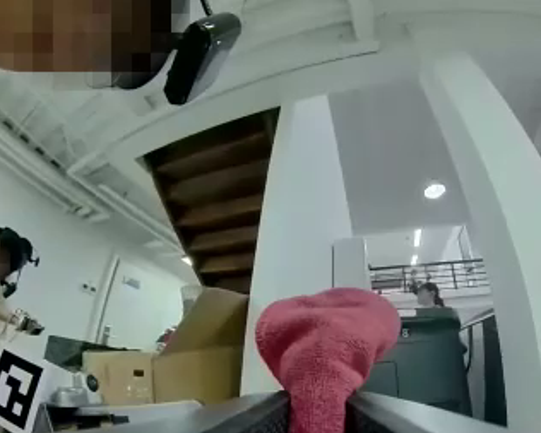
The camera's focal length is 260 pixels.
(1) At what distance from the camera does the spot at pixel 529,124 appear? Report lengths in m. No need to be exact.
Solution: 2.44
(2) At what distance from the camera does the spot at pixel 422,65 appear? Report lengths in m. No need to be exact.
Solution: 1.15
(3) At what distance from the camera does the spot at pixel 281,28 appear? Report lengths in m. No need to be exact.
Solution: 1.46
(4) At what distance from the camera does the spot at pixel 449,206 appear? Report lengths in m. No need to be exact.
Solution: 4.11
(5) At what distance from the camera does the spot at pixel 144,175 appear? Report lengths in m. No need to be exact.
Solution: 2.33
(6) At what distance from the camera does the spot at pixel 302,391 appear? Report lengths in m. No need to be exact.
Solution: 0.08
